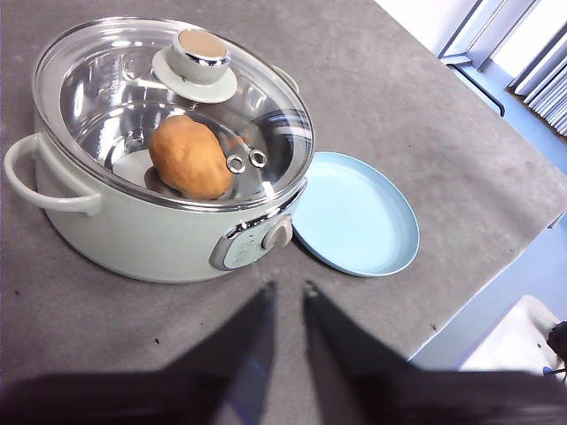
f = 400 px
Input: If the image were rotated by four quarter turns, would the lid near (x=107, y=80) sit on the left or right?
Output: Left.
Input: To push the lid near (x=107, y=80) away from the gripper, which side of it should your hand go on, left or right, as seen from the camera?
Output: Right.
